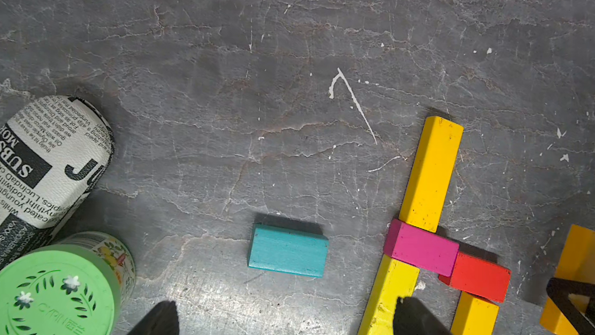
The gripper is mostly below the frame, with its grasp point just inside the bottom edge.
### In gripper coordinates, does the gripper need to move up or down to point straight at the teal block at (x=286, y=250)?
down

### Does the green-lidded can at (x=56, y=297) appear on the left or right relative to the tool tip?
left

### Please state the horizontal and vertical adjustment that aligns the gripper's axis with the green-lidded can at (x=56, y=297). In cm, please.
left: 13.0 cm; down: 5.8 cm

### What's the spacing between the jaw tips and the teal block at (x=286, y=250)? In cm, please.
13.8 cm

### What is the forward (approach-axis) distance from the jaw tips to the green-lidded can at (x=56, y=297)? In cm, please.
5.4 cm

